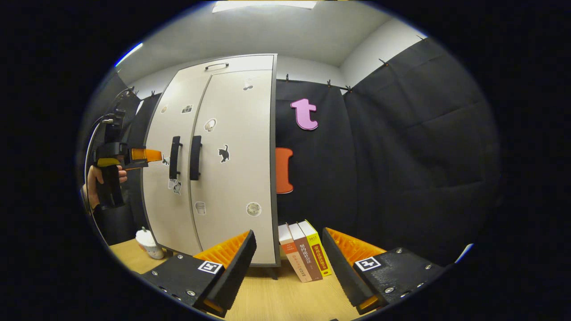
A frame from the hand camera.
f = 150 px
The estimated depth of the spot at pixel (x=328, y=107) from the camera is 94.4 centimeters.
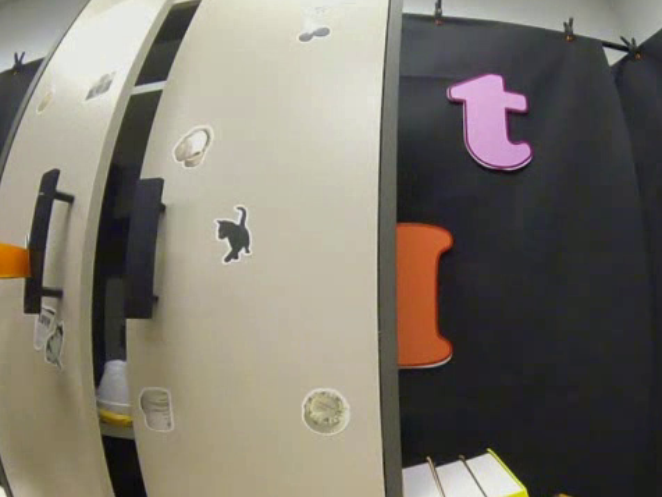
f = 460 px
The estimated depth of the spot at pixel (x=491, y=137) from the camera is 86.9 centimeters.
